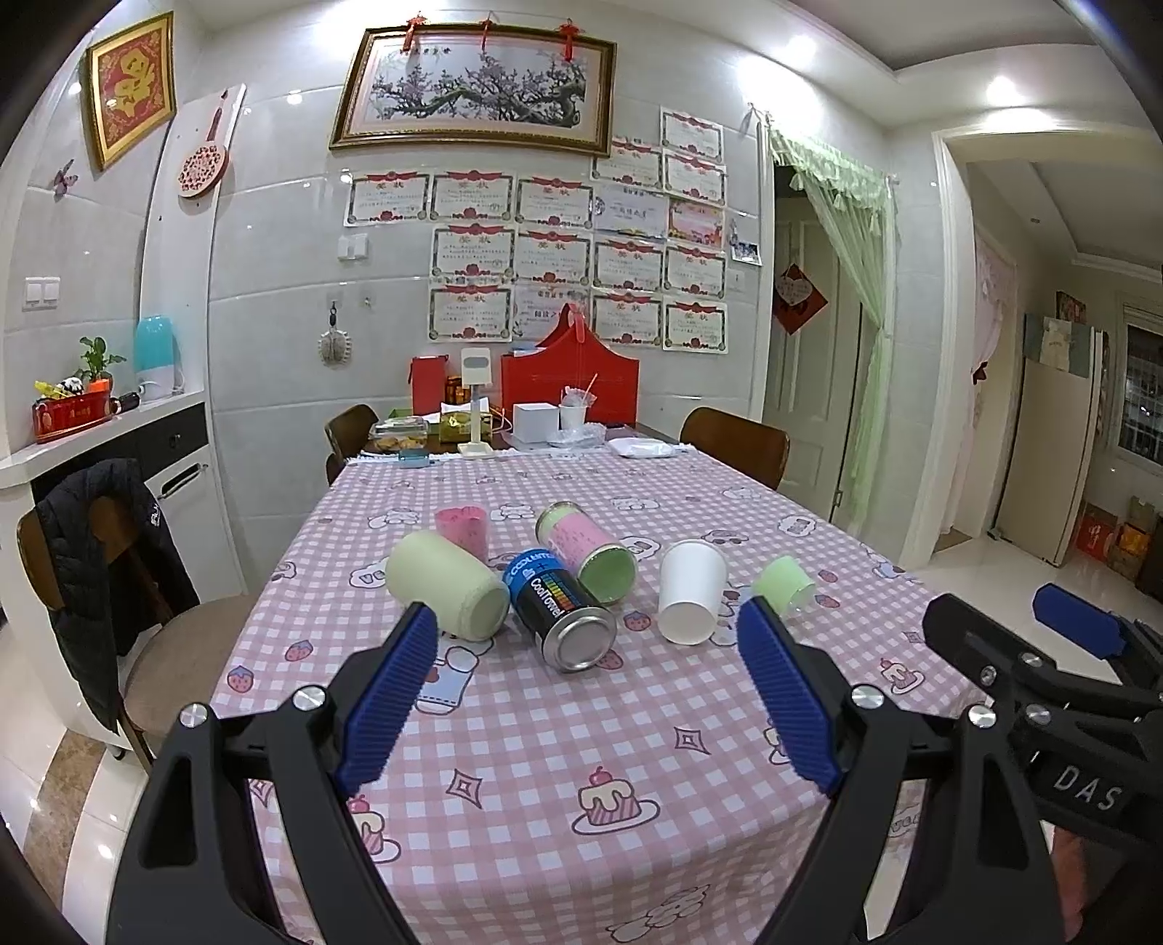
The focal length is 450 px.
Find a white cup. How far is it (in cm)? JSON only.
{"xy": [691, 593], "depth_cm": 38.1}
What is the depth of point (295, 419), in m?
1.267
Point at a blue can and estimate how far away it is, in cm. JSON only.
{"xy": [560, 608], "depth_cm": 33.7}
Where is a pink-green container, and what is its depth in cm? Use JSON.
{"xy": [587, 552], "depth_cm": 43.4}
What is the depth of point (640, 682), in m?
0.342
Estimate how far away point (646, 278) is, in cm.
147.8
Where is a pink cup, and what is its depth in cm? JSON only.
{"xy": [462, 530], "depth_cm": 47.1}
